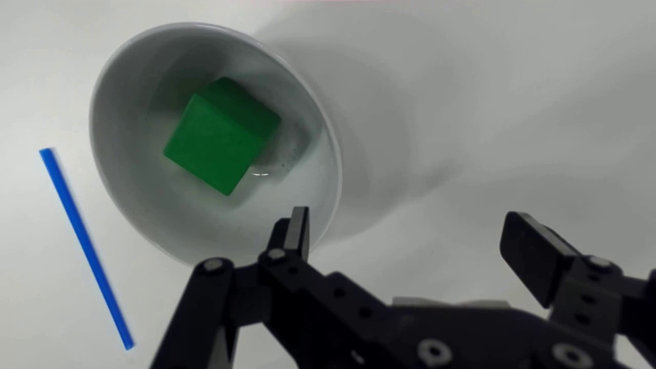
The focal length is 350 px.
### Tell me how far it is between the white bowl seen at <128, 128> and the green cube seen at <220, 135>. I need it in m. Use a full sentence.
Taking depth into account, the white bowl seen at <128, 128> and the green cube seen at <220, 135> are 0.062 m apart.

### Compare the depth of the blue stick seen at <86, 246> and the green cube seen at <220, 135>; which is closer to the camera? Use a full sentence.
The blue stick seen at <86, 246> and the green cube seen at <220, 135> differ in depth, and the closer of them is the green cube.

### Which has more distance from the camera: the white bowl seen at <128, 128> or the surface at <96, 44>? Use a full sentence.
Comparing the white bowl seen at <128, 128> and the surface at <96, 44>, the more distant object is the surface at <96, 44>.

### What's the distance to the surface at <594, 244> from the camera position? I need it in m. Use a full sentence.
The camera depth at the surface at <594, 244> is 0.272 m.

